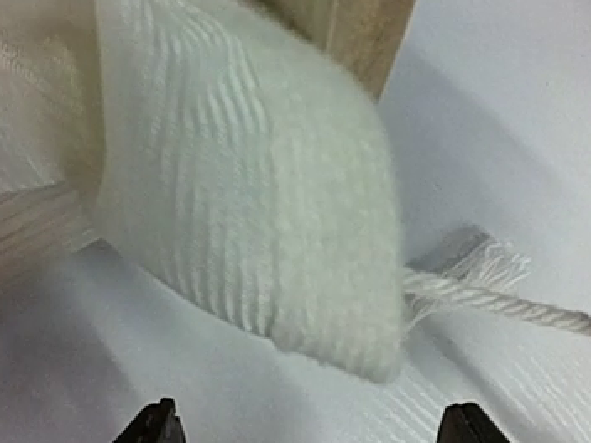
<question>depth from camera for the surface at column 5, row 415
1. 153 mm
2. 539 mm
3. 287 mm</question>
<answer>1</answer>
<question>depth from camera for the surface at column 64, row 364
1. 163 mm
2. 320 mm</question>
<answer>1</answer>
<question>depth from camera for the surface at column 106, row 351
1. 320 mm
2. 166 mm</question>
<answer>2</answer>
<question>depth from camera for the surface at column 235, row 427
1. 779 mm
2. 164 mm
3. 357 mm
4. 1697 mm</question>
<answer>2</answer>
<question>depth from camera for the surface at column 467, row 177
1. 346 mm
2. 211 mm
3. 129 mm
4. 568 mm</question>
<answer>2</answer>
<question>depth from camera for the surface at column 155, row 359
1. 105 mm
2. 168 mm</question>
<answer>2</answer>
